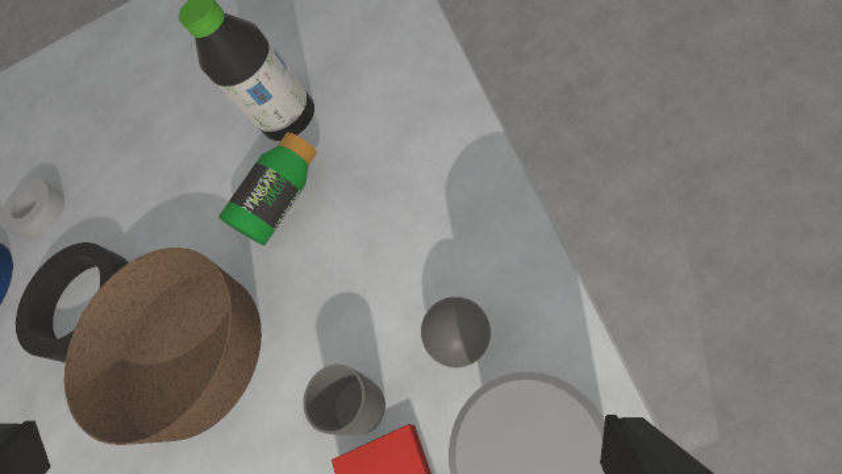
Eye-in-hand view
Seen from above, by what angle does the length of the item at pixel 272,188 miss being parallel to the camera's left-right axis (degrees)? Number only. 59
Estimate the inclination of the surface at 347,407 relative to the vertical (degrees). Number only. 90
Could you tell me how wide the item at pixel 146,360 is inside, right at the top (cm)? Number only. 14
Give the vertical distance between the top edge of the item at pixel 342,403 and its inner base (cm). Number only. 4
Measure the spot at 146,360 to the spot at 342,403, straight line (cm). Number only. 18
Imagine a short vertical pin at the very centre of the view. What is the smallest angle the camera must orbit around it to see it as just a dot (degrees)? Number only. 30
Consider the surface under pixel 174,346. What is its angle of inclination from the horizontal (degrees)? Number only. 0
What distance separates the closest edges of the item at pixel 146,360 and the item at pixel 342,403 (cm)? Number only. 7
